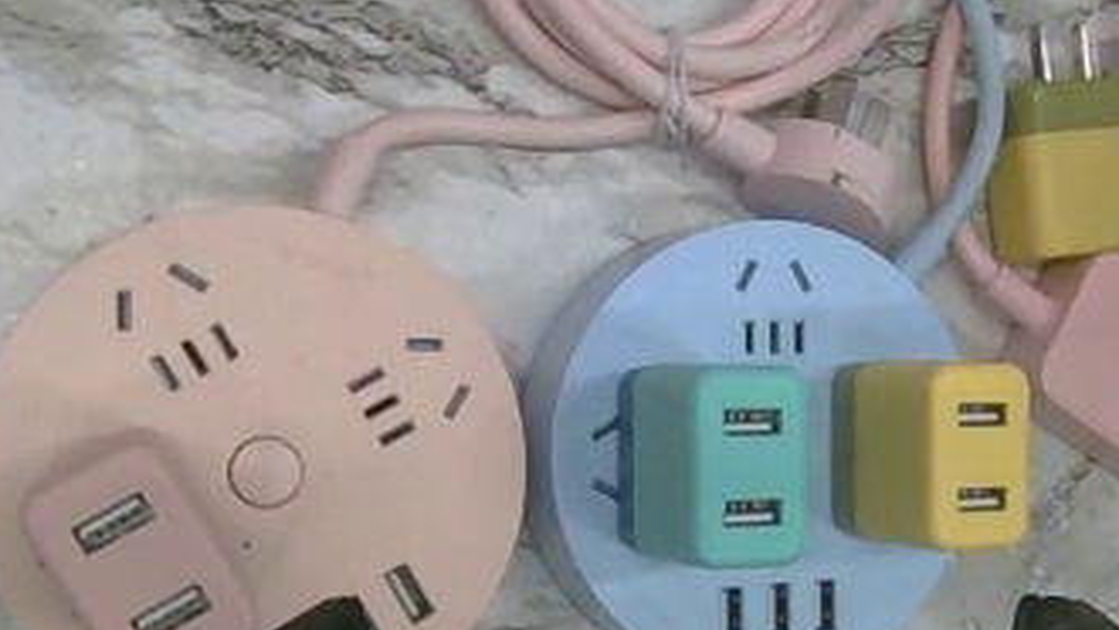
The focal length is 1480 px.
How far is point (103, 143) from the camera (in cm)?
30.7
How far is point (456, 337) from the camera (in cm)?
31.0
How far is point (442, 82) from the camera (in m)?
0.336
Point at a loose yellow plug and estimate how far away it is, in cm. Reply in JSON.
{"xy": [1076, 157], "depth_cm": 37.5}
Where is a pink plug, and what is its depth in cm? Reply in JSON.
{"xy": [137, 563], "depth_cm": 24.4}
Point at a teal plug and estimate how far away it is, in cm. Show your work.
Pixel: (717, 465)
Edges: (715, 364), (715, 567)
Span in the image = 567 - 364 = 203 px
Real span ~ 3.9 cm
Distance = focal length * real span / span in the image = 1480 * 3.9 / 203 = 28.4 cm
